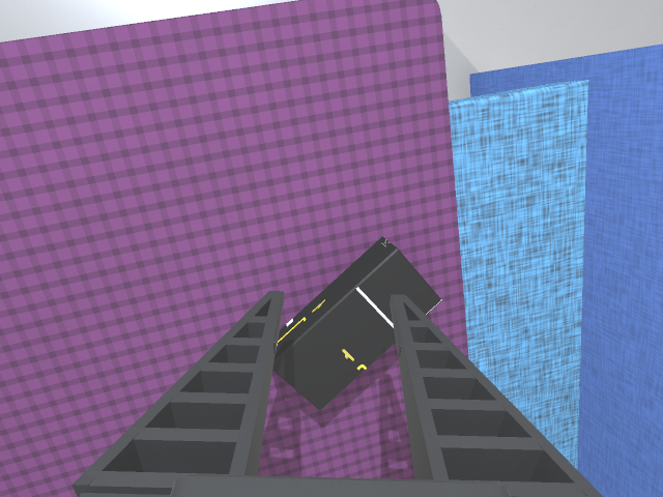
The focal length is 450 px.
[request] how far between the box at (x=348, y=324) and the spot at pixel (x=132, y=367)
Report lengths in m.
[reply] That's roughly 0.106 m.
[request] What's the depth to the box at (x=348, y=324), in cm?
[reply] Depth: 21.1 cm.
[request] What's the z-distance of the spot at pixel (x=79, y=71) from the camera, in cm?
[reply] The spot at pixel (x=79, y=71) sits about 17.8 cm away.
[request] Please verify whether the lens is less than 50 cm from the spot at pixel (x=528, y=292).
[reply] yes
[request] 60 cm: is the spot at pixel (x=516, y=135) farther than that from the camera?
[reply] no
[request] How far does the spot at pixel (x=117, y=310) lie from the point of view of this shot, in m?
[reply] Approximately 0.207 m.
